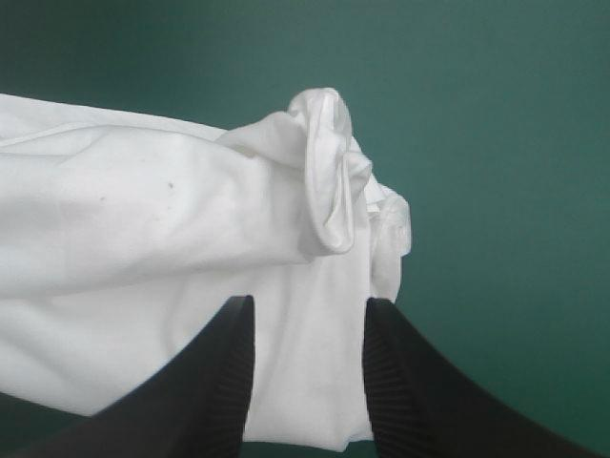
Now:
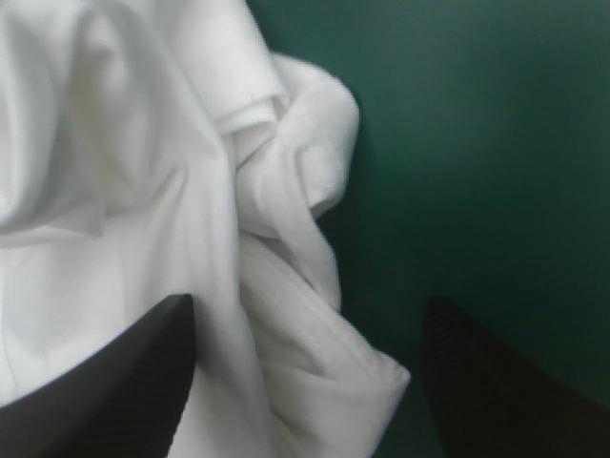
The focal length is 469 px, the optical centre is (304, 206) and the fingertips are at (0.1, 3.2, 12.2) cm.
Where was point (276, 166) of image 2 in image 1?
[385, 235]
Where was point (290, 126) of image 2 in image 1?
[390, 216]
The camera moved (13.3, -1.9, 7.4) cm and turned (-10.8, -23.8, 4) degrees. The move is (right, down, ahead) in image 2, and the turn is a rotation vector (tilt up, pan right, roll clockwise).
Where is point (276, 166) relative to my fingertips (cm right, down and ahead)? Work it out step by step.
Same point in image 1: (385, 235)
Lens distortion: small
With the camera's turn undone = (385, 235) rotated by (10.8, 23.8, -4) degrees = (617, 127)
Shift in x = 617 - 276 = 341 px
Pixels from centre = 617 - 304 = 313 px
Depth = (focal length × move right - pixels from centre × move ahead) / shift = (469 × 13.3 - 313 × 7.4) / 341 = (6237.7 - 2316.2) / 341 = 3921.5 / 341 = 11.5 cm
Right of the camera = (x - centre x) × depth / focal length = (276 - 304) × 11.5 / 469 = -0.7 cm
Down from the camera = (y - centre y) × depth / focal length = (166 - 206) × 11.5 / 469 = -1.0 cm
Offset = (right, down, depth) - fingertips = (-0.7, -1.0, 11.5) - (0.1, 3.2, 12.2) = (-0.8, -4.2, -0.7) cm
If I closed now, would that point be between the fingertips? no
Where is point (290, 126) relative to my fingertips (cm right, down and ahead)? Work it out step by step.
Same point in image 1: (390, 216)
Lens distortion: small
With the camera's turn undone = (390, 216) rotated by (10.8, 23.8, -4) degrees = (624, 104)
Shift in x = 624 - 290 = 334 px
Pixels from centre = 624 - 304 = 320 px
Depth = (focal length × move right - pixels from centre × move ahead) / shift = (469 × 13.3 - 320 × 7.4) / 334 = (6237.7 - 2368) / 334 = 3869.7 / 334 = 11.6 cm
Right of the camera = (x - centre x) × depth / focal length = (290 - 304) × 11.6 / 469 = -0.3 cm
Down from the camera = (y - centre y) × depth / focal length = (126 - 206) × 11.6 / 469 = -2.0 cm
Offset = (right, down, depth) - fingertips = (-0.3, -2.0, 11.6) - (0.1, 3.2, 12.2) = (-0.4, -5.2, -0.6) cm
If I closed now, would that point be between the fingertips? no
